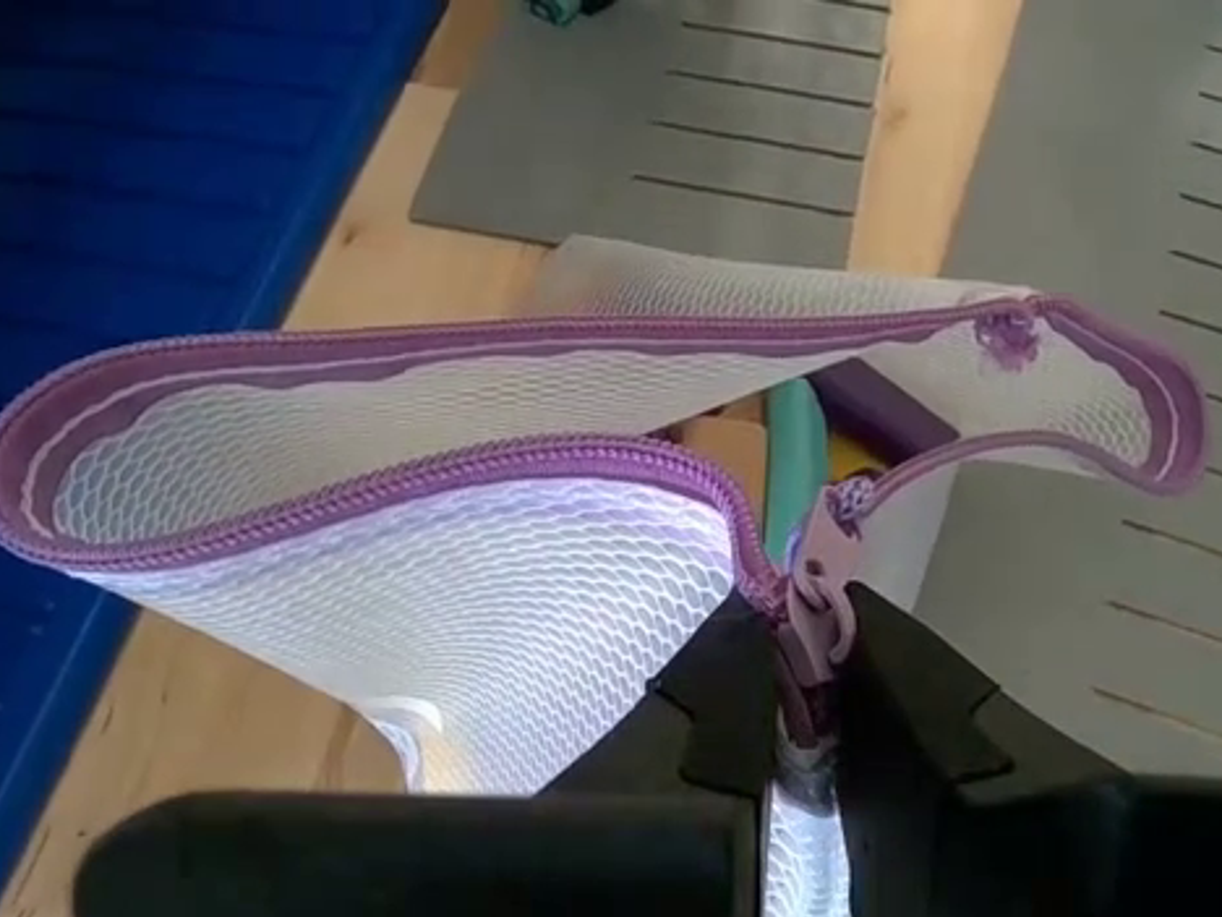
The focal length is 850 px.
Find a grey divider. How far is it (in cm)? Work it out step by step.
Pixel: (659, 126)
Endpoints: (460, 99), (868, 137)
Apparent size = sqrt((868 - 460)^2 + (137 - 99)^2) = 410 px
Real size ≈ 18.7 cm
Distance = focal length * real size / apparent size = 850 * 18.7 / 410 = 38.8 cm
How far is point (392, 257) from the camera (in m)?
0.351
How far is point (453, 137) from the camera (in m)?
0.377
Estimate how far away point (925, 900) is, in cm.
6.1
